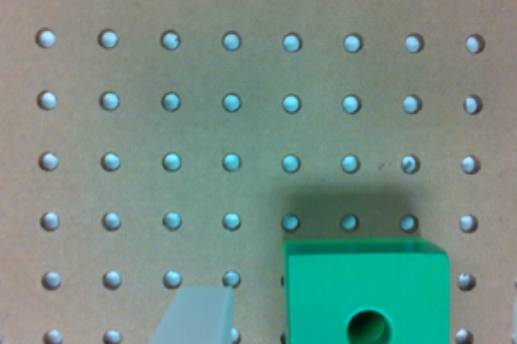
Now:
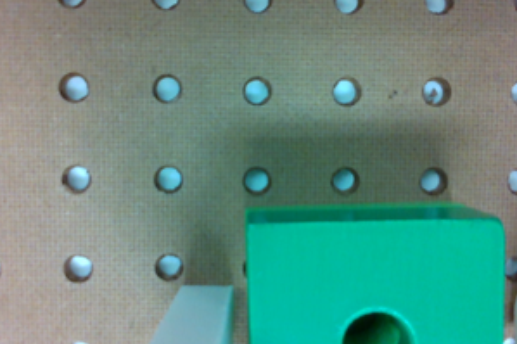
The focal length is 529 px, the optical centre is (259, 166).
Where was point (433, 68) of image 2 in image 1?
[408, 149]
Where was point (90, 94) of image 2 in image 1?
[182, 166]
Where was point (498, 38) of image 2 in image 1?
[452, 129]
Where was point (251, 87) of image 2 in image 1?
[287, 160]
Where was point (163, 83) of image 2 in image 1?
[229, 159]
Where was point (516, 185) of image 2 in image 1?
[465, 226]
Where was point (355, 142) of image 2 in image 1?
[356, 197]
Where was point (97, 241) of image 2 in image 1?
[185, 262]
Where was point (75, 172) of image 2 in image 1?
[171, 216]
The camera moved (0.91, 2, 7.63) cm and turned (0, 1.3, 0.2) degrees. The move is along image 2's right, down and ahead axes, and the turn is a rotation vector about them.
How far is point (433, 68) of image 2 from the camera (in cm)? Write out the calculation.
Same point in image 1: (408, 149)
Lens distortion: small
Without the rotation = (408, 149) rotated by (0, -1.3, -0.2) degrees = (395, 149)
Disparity in y = 149 - 68 = 81 px
Pixels from centre = 149 - 166 = -17 px
Depth = (focal length · move down - pixels from centre · move ahead) / disparity = (529 · 2 - (-17) · 7.63) / 81 = (1058 - (-129.71)) / 81 = 1187.71 / 81 = 14.7 cm
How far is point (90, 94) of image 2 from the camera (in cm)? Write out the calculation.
Same point in image 1: (182, 166)
Lens distortion: small
Without the rotation = (182, 166) rotated by (0, -1.3, -0.2) degrees = (170, 166)
Disparity in x = 170 - 90 = 80 px
Pixels from centre = 170 - 259 = -89 px
Depth = (focal length · move right - pixels from centre · move ahead) / disparity = (529 · 0.91 - (-89) · 7.63) / 80 = (481.39 - (-679.07)) / 80 = 1160.46 / 80 = 14.5 cm
